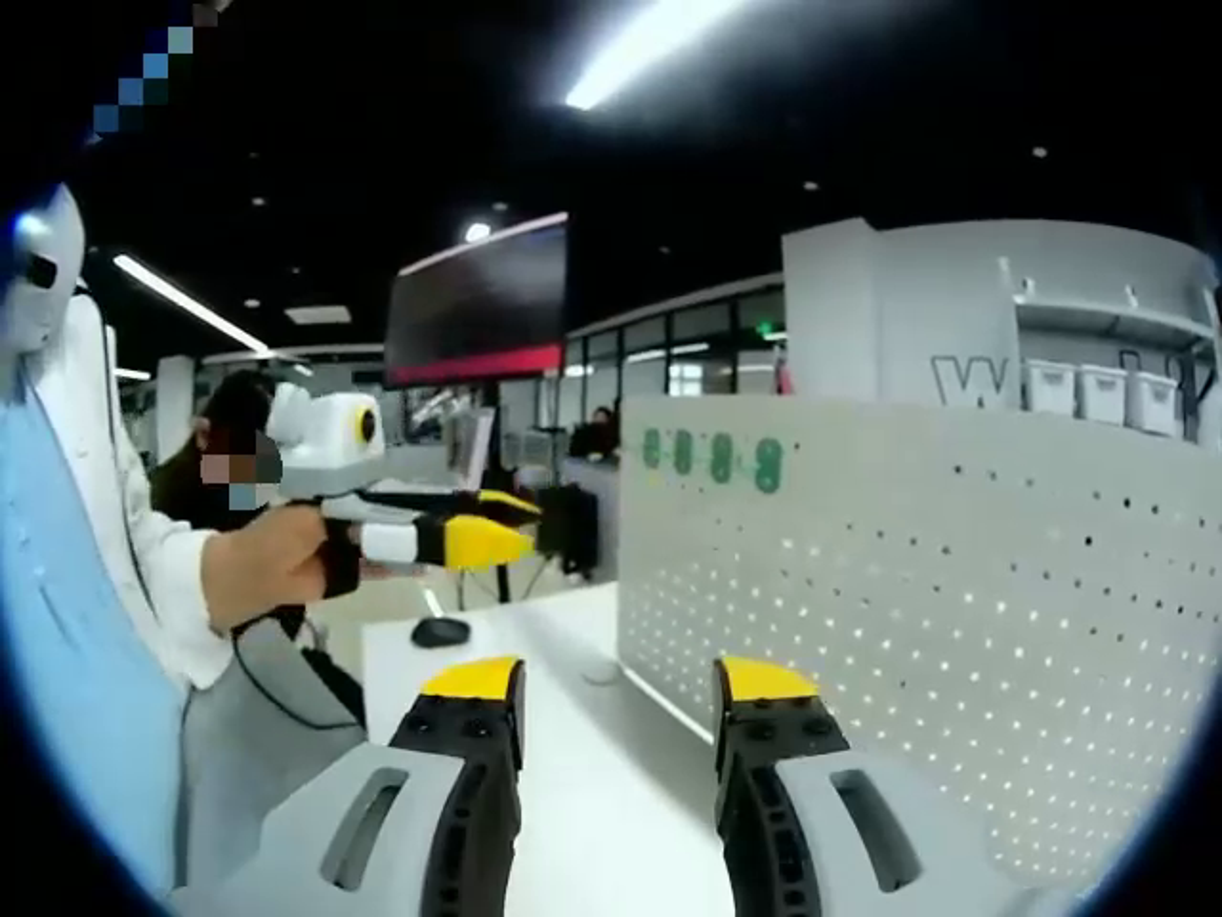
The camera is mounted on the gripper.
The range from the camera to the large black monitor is 774 mm.
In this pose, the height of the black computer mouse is 35 mm.
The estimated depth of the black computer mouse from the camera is 532 mm.
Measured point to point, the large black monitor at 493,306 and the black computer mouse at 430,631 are 638 mm apart.
